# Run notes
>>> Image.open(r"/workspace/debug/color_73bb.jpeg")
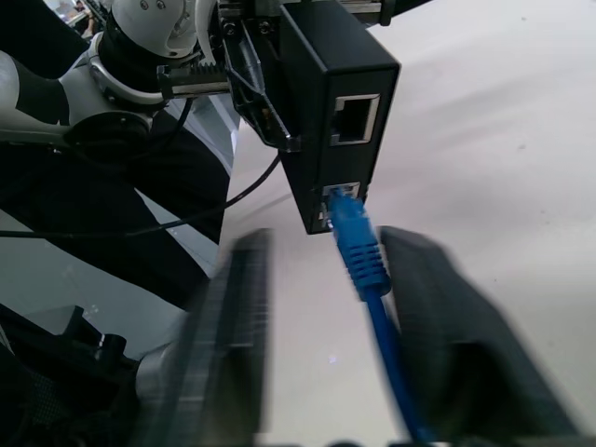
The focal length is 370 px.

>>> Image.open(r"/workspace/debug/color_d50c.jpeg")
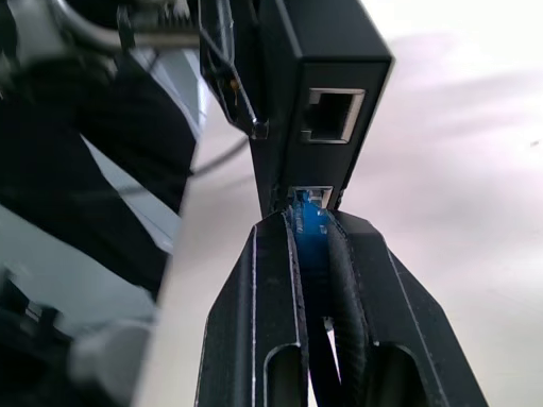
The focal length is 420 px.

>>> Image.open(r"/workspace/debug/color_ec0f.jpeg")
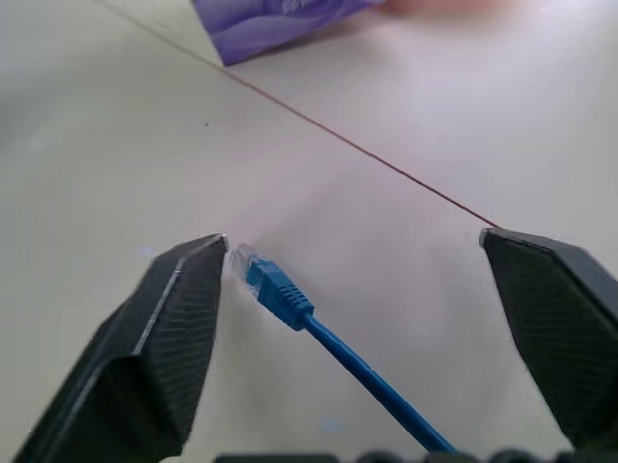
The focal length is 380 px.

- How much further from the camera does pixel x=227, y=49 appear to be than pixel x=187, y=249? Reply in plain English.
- Around 130 millimetres, I think.
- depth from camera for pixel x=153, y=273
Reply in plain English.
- It's about 73 millimetres away.
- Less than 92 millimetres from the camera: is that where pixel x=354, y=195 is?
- No
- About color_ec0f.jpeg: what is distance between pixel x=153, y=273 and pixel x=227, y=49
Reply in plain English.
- I'd say 180 millimetres.
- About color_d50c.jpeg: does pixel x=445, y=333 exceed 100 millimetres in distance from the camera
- No
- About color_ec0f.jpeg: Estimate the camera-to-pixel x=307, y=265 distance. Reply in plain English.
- 136 millimetres.
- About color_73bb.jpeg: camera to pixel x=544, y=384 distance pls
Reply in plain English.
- 58 millimetres or so.
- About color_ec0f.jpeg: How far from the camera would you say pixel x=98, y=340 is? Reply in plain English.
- Maybe 61 millimetres.
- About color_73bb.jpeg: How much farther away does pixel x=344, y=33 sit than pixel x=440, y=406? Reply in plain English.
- 32 millimetres, approximately.
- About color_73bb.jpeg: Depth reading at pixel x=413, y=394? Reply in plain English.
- 69 millimetres, roughly.
